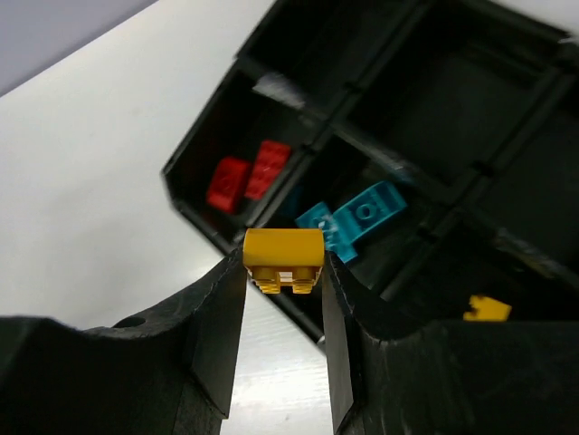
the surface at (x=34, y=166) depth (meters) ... 0.552
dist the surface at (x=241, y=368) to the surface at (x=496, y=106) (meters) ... 0.372
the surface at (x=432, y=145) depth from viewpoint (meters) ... 0.339
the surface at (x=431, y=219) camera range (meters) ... 0.267
